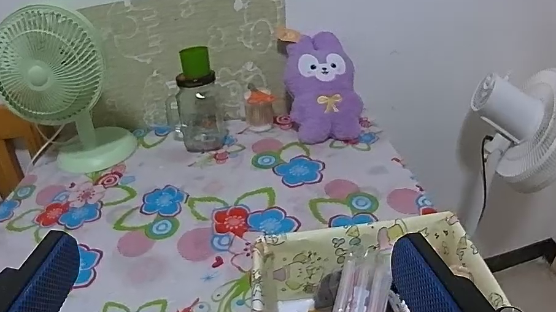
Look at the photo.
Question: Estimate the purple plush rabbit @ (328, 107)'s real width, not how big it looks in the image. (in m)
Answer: approximately 0.119 meters

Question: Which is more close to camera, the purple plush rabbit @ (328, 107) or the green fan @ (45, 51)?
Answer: the green fan

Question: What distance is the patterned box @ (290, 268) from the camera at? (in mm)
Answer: approximately 331 millimeters

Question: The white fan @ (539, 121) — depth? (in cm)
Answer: approximately 59.8 centimeters

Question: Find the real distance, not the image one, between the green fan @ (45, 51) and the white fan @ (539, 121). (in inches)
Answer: approximately 36.9 inches

